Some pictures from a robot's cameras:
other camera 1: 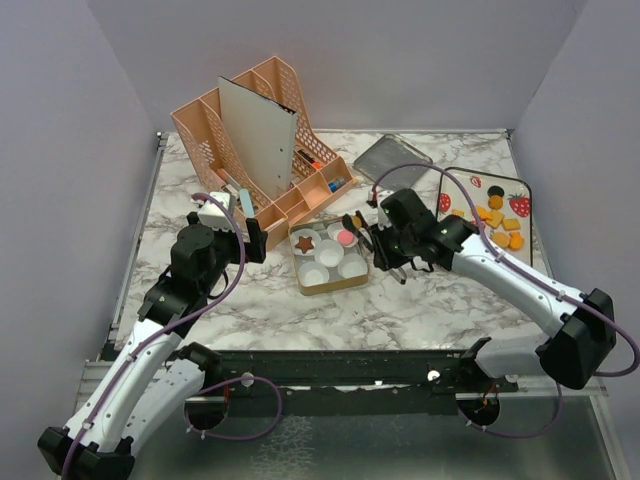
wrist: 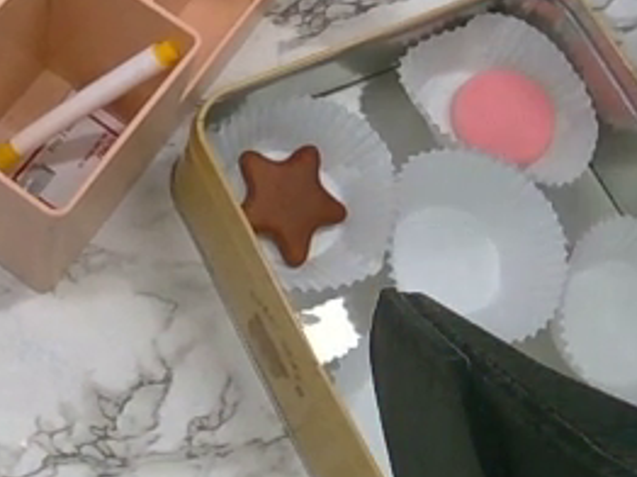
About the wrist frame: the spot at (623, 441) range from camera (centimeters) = 9.2
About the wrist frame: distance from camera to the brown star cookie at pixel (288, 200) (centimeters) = 39.0
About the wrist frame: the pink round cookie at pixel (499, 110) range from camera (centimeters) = 43.9
